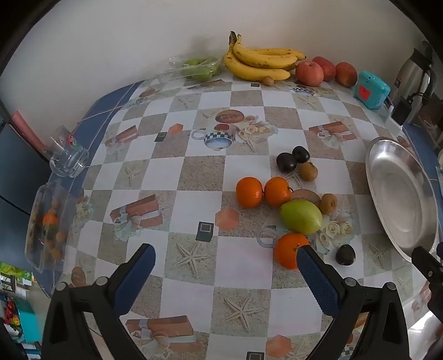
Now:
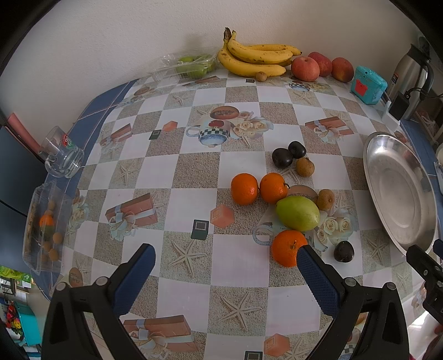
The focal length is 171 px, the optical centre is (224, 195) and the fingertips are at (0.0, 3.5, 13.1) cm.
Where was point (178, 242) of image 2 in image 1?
[183, 243]
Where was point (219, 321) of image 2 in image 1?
[222, 322]
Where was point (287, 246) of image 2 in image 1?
[290, 248]
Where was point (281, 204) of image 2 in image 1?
[285, 208]
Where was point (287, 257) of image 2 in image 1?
[290, 260]
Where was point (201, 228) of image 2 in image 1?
[206, 230]
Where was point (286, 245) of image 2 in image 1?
[289, 248]
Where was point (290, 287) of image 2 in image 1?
[293, 289]
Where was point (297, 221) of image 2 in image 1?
[301, 224]
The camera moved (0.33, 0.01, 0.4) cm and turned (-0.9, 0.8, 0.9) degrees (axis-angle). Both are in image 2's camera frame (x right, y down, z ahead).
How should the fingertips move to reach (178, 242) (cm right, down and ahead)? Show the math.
In image 1: (183, 243)
Lens distortion: small
With the camera's turn undone = (183, 243) rotated by (0.9, -0.8, -0.9) degrees = (181, 241)
Parallax in x = 181 - 178 = 3 px, too small to triangulate
Depth ≈ 20.1 cm
Right of the camera ≈ -5.7 cm
Down from the camera ≈ 5.8 cm
From the fingertips = (right, down, depth) - fingertips = (-5.7, 5.8, 20.1) - (0.0, 3.5, 13.1) = (-5.7, 2.3, 7.0) cm
Would the fingertips close on that exact spot? no
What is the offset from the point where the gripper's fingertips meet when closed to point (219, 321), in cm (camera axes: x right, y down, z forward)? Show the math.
In image 1: (222, 322)
Lens distortion: too large to triangulate
Depth ≈ 15.5 cm
Right of the camera ≈ -0.6 cm
Down from the camera ≈ 14.4 cm
From the fingertips = (right, down, depth) - fingertips = (-0.6, 14.4, 15.5) - (0.0, 3.5, 13.1) = (-0.6, 10.9, 2.4) cm
Would the fingertips close on that exact spot? no
